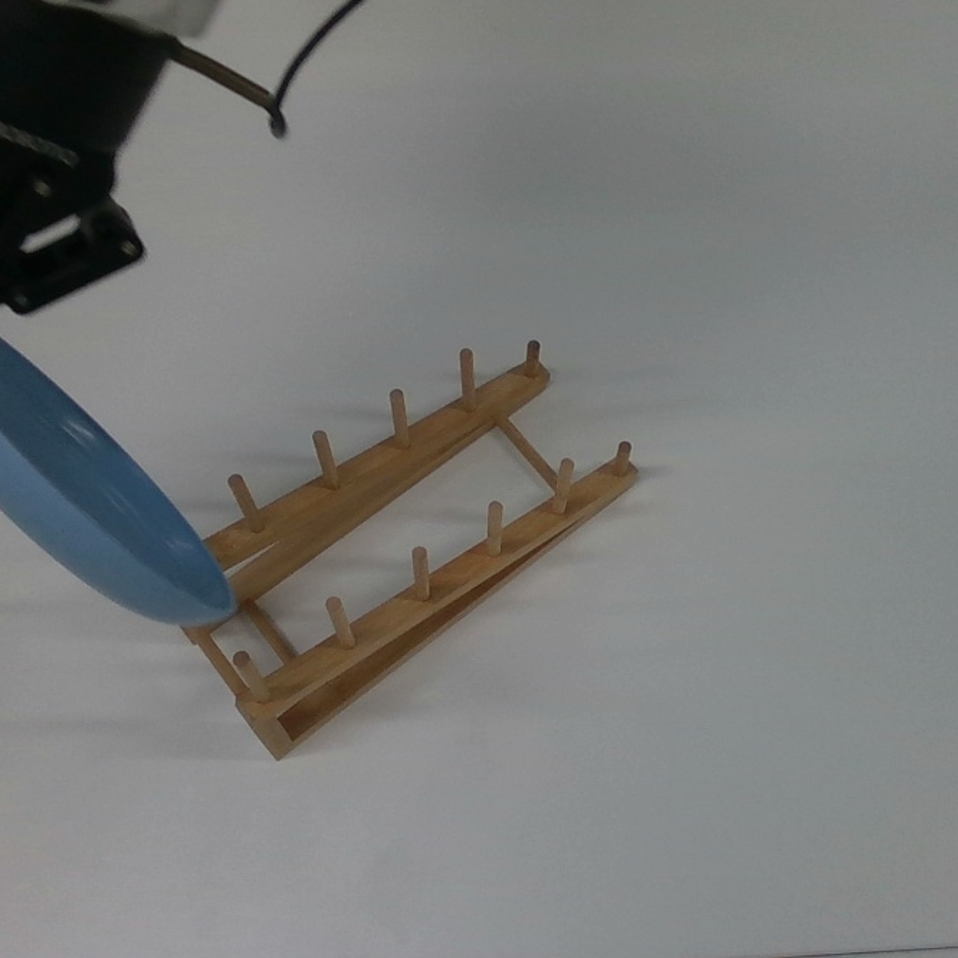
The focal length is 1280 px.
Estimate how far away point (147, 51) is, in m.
0.463
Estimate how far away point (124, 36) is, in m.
0.457
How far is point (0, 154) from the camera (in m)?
0.484
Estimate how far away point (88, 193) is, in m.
0.509
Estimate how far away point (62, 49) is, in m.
0.447
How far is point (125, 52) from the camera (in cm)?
45.7
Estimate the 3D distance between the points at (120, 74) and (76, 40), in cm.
1.9
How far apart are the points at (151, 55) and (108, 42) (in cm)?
1.8
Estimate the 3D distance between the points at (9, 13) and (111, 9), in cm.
3.4
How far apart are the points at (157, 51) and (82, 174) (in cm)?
6.4
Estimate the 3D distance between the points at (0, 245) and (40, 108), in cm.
6.9
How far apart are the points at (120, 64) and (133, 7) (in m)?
0.020
